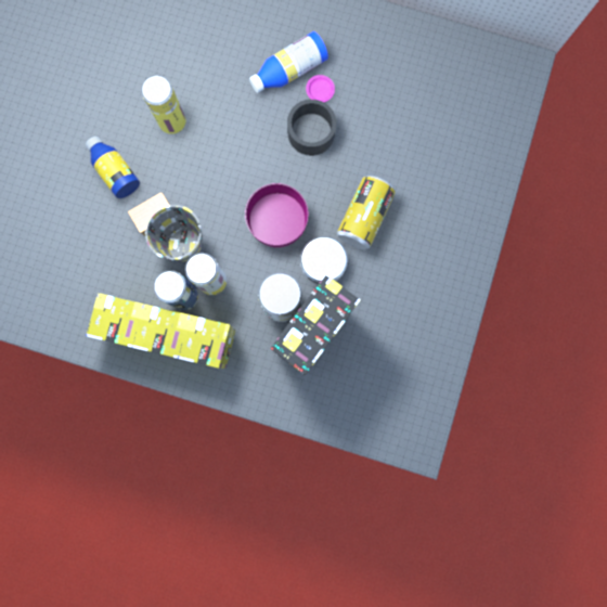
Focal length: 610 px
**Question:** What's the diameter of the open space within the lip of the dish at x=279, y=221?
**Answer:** 112 mm

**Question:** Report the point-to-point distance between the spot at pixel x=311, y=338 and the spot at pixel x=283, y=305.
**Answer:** 113 mm

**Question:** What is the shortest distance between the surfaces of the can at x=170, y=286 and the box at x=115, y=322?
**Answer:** 10 mm

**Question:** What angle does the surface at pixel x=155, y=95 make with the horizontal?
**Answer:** 2 degrees

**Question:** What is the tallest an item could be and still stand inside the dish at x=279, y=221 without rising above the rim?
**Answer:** 45 mm

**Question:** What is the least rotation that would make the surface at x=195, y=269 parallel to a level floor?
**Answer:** 0 degrees

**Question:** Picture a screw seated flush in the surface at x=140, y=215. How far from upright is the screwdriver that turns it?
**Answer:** 0 degrees

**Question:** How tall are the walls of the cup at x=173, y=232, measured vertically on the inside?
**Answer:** 104 mm

